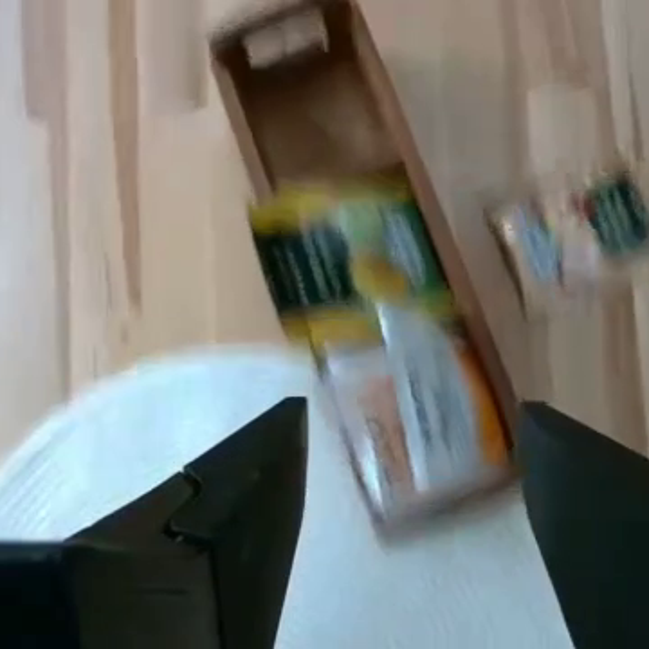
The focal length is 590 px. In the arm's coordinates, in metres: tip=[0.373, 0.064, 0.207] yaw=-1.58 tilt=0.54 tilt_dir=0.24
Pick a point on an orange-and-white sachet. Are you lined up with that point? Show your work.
Orange-and-white sachet: pixel (411, 406)
Going straight down, the gripper lands at: (445, 433)
Gap right in the image ~ -0.012 m
Gap up in the image ~ 0.010 m
Image right, in the arm's axes = (cos(yaw), sin(yaw)) = (cos(-1.58), sin(-1.58)) = (-0.009, -1.000)
Image up, in the arm's axes = (-sin(yaw), cos(yaw)) = (1.000, -0.009)
Move = gap right * image right + gap up * image up = -0.012 * (-0.009, -1.000) + 0.010 * (1.000, -0.009) = (0.010, 0.012) m
Target = tip + move = (0.373, 0.064) + (0.010, 0.012) = (0.383, 0.076) m
Distance to move = sqrt(0.010**2 + 0.012**2) = 0.016 m
Lined up (within 0.02 m)? 0.016 < 0.02, so yes
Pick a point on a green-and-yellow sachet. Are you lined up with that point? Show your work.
Green-and-yellow sachet: pixel (330, 253)
Going straight down, the gripper lands at: (445, 433)
Gap right in the image ~ -0.048 m
Gap up in the image ~ 0.077 m
Image right, in the arm's axes = (cos(yaw), sin(yaw)) = (cos(-1.58), sin(-1.58)) = (-0.009, -1.000)
Image up, in the arm's axes = (-sin(yaw), cos(yaw)) = (1.000, -0.009)
Move = gap right * image right + gap up * image up = -0.048 * (-0.009, -1.000) + 0.077 * (1.000, -0.009) = (0.077, 0.047) m
Target = tip + move = (0.373, 0.064) + (0.077, 0.047) = (0.450, 0.111) m
Distance to move = sqrt(0.077**2 + 0.047**2) = 0.090 m
Lined up (within 0.02 m)? 0.090 >= 0.02, so no
